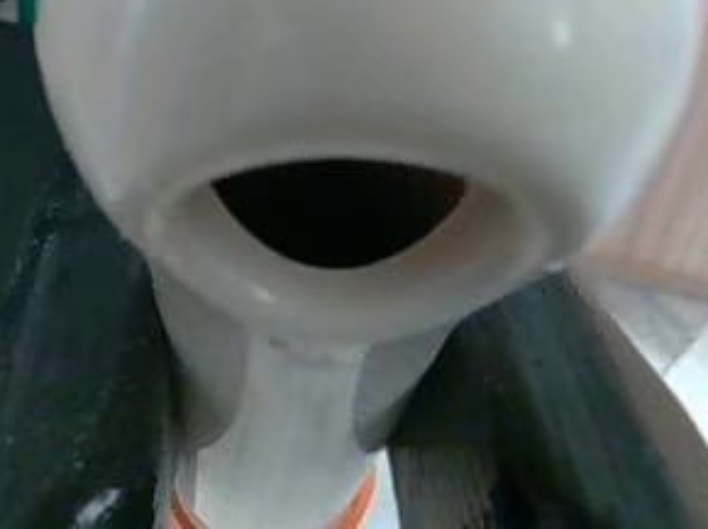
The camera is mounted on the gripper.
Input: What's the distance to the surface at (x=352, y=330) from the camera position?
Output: around 6.3 cm
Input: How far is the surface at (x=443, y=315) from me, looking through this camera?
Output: around 6.4 cm
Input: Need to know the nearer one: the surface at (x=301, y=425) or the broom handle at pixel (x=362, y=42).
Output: the broom handle at pixel (x=362, y=42)
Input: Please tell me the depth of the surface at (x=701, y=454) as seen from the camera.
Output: around 6.8 cm
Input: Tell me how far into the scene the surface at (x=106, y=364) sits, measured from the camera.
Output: around 6.4 cm
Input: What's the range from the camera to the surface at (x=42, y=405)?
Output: around 6.1 cm
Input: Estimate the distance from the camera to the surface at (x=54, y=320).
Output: around 6.6 cm
